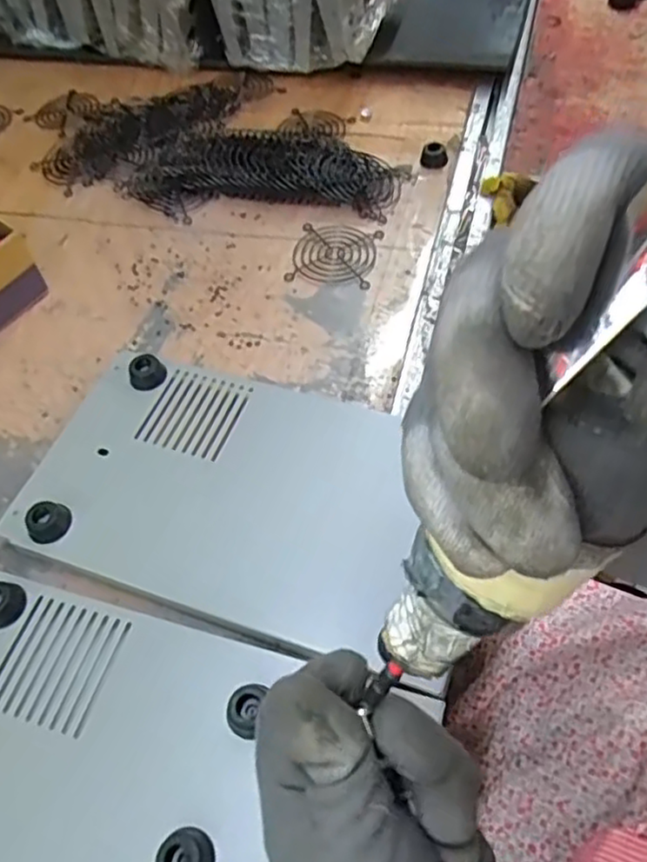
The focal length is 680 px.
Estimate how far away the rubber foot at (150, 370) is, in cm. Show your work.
Edge pixels: (128, 372), (167, 372)
Actual size: about 2.6 cm
Size in pixels = 167 - 128 = 39 px
Distance from the camera = focal length * actual size / size in pixels = 680 * 2.6 / 39 = 45.3 cm
